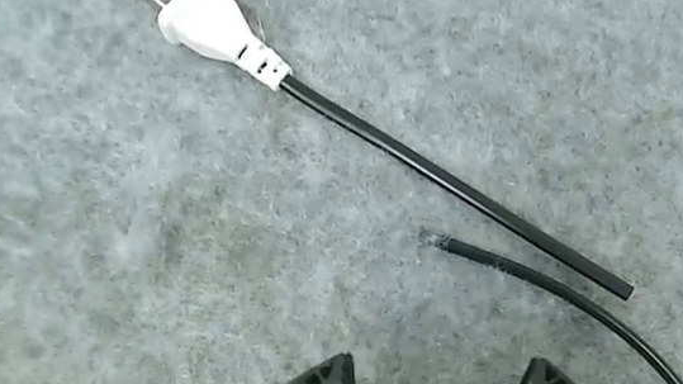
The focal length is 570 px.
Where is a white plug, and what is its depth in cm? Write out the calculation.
Position in the image: (202, 17)
Endpoints: (190, 47), (239, 8)
Span in pixels = √((239 − 190)² + (47 − 8)²) = 63 px
Real span ≈ 1.9 cm
Depth = focal length × real span ÷ span in pixels = 570 × 1.9 ÷ 63 = 17.2 cm
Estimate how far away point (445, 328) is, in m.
0.18
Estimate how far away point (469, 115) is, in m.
0.20
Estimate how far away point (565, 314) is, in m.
0.18
